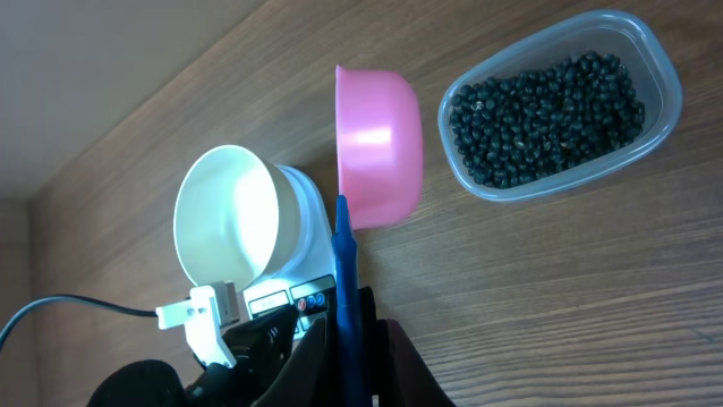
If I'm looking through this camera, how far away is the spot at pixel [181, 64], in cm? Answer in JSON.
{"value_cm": 61.7}

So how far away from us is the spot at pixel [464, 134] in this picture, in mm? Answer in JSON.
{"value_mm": 311}

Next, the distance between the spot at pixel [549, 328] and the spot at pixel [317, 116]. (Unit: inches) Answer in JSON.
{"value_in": 13.8}

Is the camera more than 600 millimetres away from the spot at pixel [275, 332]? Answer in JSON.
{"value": false}

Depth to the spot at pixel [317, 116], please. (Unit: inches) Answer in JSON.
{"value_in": 18.8}

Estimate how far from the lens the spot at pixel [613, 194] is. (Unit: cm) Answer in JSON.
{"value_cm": 31.7}

